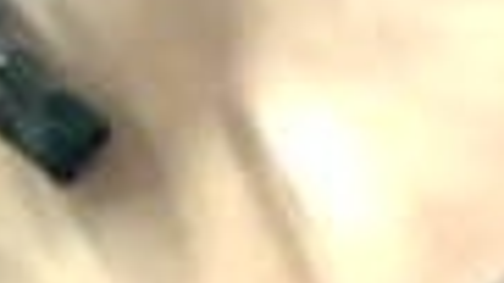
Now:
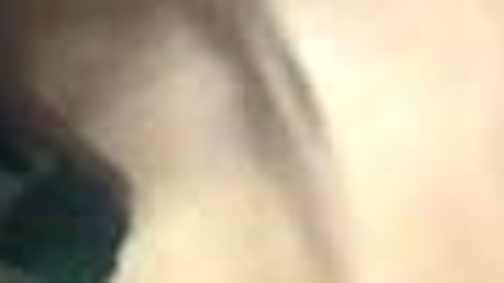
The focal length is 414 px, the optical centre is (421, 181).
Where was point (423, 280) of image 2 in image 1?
[335, 210]
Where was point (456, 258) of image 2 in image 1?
[358, 197]
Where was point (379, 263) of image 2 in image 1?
[302, 194]
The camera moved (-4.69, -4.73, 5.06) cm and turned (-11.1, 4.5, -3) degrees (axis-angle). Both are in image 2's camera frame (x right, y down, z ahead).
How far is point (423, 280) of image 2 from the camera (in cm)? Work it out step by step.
In image 1: (335, 210)
Lens distortion: small
With the camera's turn undone = (335, 210) rotated by (11.1, -4.5, 3) degrees = (300, 124)
Disparity in y = 124 - 280 = -156 px
Pixels from centre = 124 - 181 = -57 px
Depth = (focal length * move down - pixels from centre * move ahead) / disparity = (414 * (-4.73) - (-57) * 5.06) / (-156) = (-1958.22 - (-288.42)) / (-156) = -1669.8 / (-156) = 10.7 cm
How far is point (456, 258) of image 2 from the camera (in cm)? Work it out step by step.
In image 1: (358, 197)
Lens distortion: small
With the camera's turn undone = (358, 197) rotated by (11.1, -4.5, 3) degrees = (325, 112)
Disparity in y = 112 - 258 = -146 px
Pixels from centre = 112 - 181 = -69 px
Depth = (focal length * move down - pixels from centre * move ahead) / disparity = (414 * (-4.73) - (-69) * 5.06) / (-146) = (-1958.22 - (-349.14)) / (-146) = -1609.08 / (-146) = 11.0 cm
